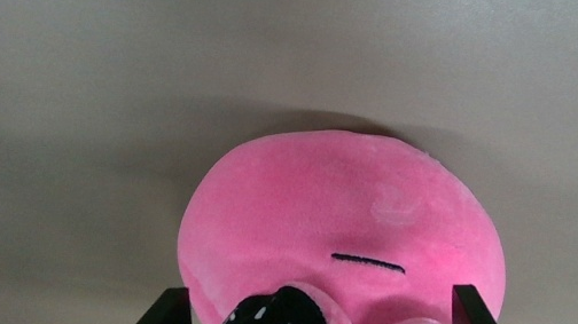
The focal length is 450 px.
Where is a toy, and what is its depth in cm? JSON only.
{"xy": [327, 242], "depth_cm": 19.3}
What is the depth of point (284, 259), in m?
0.189
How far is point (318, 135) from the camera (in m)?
0.241
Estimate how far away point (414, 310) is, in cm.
18.6
